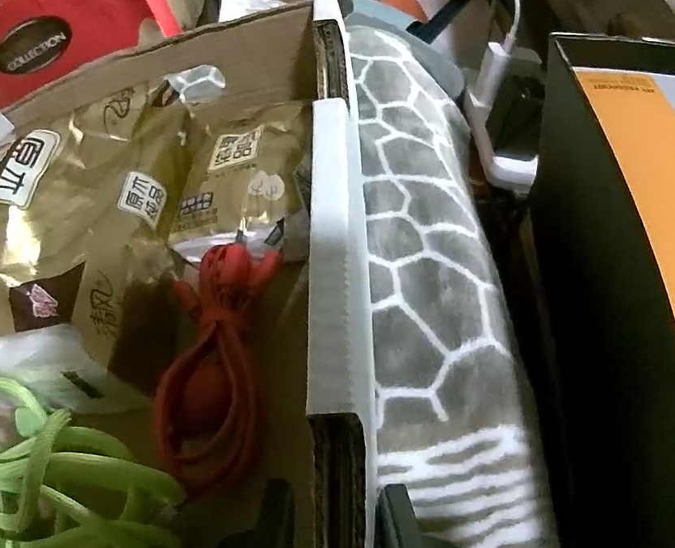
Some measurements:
Prompt: I need to know: is the spot at pixel column 339, row 533 nearer the camera than the spot at pixel column 85, row 524 is? Write 1 for yes and 0 for no.
Response: 1

Prompt: what is distance between the spot at pixel column 85, row 524 and the spot at pixel column 517, row 406
Roughly is fine.
Response: 5in

Prompt: Distance of the spot at pixel column 525, row 436 from the lens? Roughly is fine.
Response: 5in

Prompt: If you stretched a string from the spot at pixel column 525, row 436 straight to the spot at pixel column 320, row 48, how long would it be? Roughly is fine.
Response: 6in

Prompt: Give an estimate of the distance between the spot at pixel column 447, row 274 and the spot at pixel column 339, row 533. Roughly is fine.
Response: 4in

